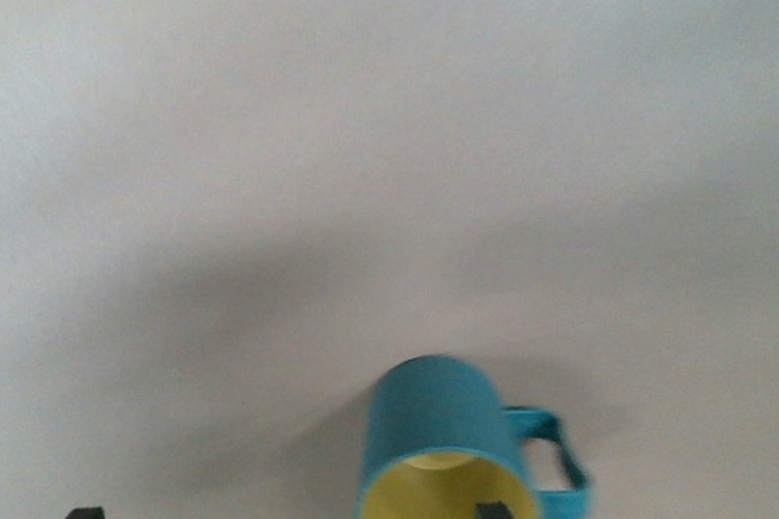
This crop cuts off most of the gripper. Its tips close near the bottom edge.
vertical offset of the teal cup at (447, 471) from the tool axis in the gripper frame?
The gripper should go 2.3 inches down.
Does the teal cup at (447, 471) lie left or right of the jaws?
I'm going with right.
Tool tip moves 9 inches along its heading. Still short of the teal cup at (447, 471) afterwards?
No
